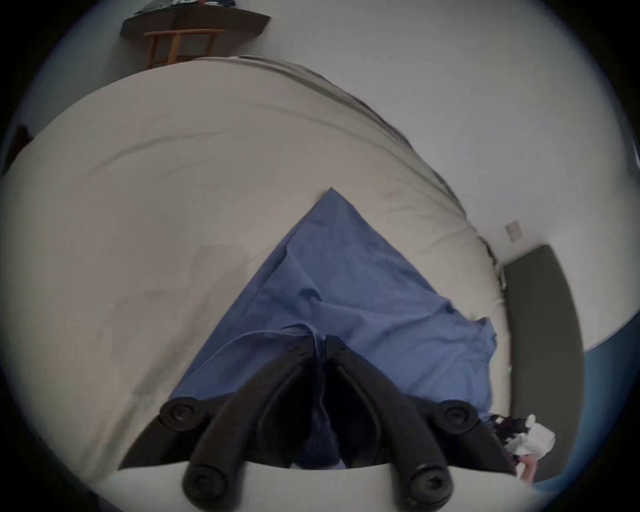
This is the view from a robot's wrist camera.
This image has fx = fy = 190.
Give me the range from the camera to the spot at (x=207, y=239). approximately 157 millimetres
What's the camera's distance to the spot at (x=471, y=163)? approximately 722 millimetres
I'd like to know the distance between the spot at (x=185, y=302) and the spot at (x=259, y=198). approximately 138 millimetres
